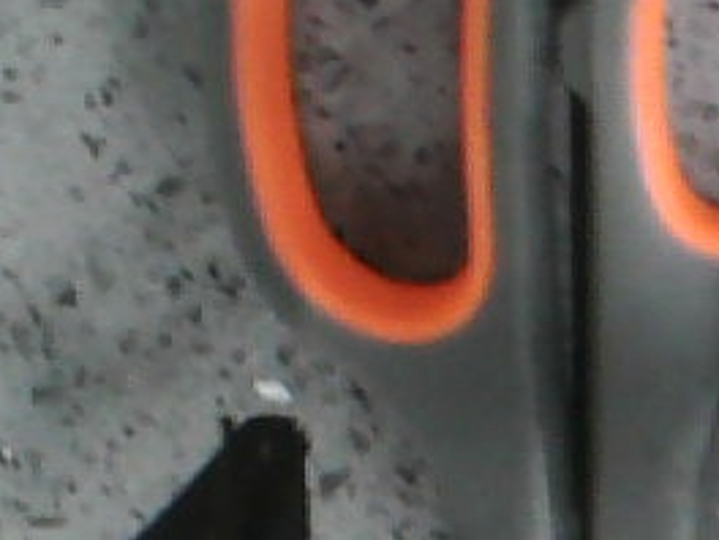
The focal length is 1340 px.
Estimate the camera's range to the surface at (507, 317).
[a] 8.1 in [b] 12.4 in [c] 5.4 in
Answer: c
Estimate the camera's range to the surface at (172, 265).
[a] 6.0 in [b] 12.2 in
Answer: a
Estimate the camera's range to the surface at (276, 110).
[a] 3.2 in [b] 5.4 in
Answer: b
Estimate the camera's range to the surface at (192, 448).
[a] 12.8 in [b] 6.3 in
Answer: b
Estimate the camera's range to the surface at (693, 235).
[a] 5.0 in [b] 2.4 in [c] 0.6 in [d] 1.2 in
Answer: a
